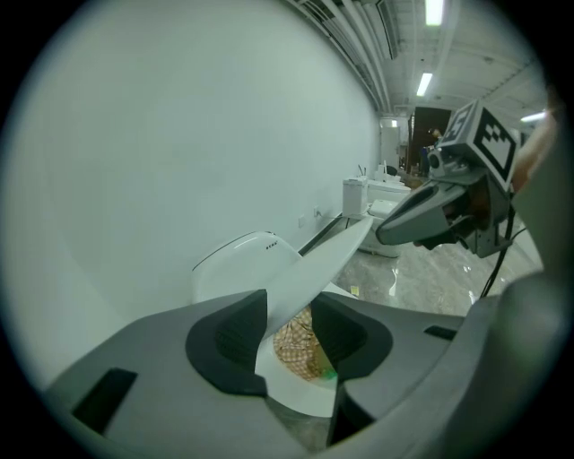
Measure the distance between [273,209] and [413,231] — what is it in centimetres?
75.6

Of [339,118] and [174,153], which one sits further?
[339,118]

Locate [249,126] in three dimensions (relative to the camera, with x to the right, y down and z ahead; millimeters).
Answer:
(-194, -509, 574)

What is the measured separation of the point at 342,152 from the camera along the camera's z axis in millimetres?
1401

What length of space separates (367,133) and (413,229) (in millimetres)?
3147

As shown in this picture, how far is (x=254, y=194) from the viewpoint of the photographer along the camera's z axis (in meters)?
0.697

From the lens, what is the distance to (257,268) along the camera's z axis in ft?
1.349

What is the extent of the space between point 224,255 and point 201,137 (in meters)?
0.486

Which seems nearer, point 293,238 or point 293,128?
point 293,128

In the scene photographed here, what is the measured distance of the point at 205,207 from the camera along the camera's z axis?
1.730 feet

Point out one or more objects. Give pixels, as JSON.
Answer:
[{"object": "lid", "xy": [327, 255]}]

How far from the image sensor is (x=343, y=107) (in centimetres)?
126.2

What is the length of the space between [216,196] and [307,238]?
84.0 cm

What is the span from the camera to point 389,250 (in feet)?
3.282

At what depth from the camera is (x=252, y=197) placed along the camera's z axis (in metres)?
0.695

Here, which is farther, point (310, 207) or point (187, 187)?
point (310, 207)

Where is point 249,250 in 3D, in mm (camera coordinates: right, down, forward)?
(-117, 68, 398)

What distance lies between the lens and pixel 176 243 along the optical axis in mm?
460
